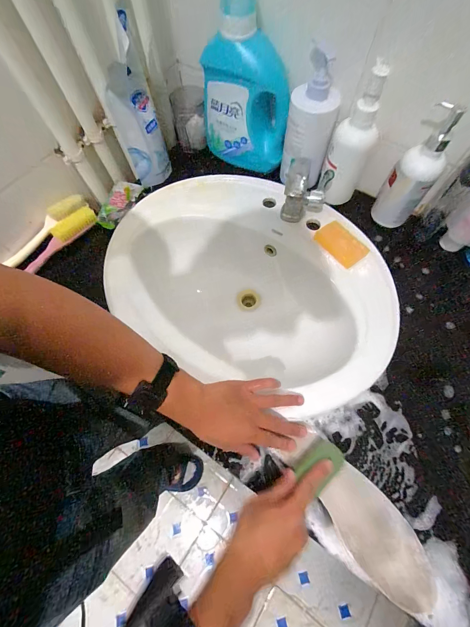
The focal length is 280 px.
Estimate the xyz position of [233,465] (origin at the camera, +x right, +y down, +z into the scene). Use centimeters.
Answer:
(-0.3, 22.4, 40.5)

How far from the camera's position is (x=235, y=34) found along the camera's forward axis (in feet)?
1.40

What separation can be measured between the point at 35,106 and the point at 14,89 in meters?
0.03

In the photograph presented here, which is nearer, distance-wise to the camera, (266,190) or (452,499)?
(452,499)

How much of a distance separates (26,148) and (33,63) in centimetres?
12.9

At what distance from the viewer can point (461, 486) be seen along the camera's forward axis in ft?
1.25

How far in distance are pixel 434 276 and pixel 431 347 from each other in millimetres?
135

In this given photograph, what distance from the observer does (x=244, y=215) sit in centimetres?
57.6

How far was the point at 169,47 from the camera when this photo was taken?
1.817 ft

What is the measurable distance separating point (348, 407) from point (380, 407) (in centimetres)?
4.9

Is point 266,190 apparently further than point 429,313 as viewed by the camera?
Yes

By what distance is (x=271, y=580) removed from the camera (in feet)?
1.01

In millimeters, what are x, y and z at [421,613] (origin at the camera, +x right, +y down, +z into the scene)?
(219, 353, 325)

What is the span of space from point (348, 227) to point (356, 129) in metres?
0.15

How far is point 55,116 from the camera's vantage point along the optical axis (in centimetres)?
47.6

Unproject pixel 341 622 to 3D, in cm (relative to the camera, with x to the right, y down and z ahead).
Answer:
(34.8, 100.7, 89.9)

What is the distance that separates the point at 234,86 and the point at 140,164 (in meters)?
0.23

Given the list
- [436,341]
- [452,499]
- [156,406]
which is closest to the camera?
[156,406]

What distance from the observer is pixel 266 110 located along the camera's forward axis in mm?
509

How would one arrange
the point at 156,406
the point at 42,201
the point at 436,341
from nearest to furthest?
the point at 156,406
the point at 436,341
the point at 42,201

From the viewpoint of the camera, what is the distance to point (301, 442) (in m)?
0.41

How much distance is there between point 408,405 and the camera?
0.43m

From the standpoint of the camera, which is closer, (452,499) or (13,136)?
(452,499)
